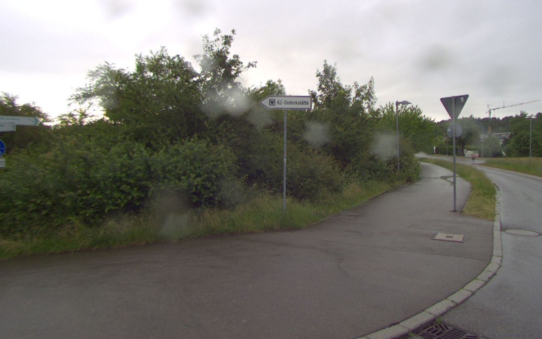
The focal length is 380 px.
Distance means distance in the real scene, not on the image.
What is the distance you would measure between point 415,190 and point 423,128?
25778 millimetres

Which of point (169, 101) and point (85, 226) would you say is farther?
point (169, 101)

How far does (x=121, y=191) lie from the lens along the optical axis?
10.2 metres

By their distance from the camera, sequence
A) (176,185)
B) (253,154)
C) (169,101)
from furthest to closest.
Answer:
1. (253,154)
2. (169,101)
3. (176,185)

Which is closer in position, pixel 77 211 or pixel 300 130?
pixel 77 211

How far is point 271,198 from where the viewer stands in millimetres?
10671

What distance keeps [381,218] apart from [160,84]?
30.2 feet

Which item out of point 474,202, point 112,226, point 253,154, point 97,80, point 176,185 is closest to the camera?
point 112,226

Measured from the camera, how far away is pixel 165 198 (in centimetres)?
962

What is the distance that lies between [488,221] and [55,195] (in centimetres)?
1058

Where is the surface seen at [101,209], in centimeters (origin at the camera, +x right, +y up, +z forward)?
(-424, -96, 950)

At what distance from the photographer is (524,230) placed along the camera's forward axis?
8.13 metres

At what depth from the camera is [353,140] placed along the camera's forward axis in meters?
18.9

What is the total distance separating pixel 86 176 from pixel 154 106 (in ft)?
11.4

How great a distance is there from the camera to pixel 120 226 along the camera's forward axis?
30.0ft

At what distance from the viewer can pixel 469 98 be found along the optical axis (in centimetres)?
1046

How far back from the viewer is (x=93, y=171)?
9447 millimetres

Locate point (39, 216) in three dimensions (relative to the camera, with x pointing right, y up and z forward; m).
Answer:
(-5.55, -1.08, 9.15)

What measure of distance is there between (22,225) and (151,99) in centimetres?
549

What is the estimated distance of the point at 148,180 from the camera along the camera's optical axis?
10.1m

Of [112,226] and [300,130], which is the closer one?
[112,226]

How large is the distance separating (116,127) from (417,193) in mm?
11931

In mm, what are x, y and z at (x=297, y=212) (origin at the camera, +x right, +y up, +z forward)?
(708, -1098, 10087)
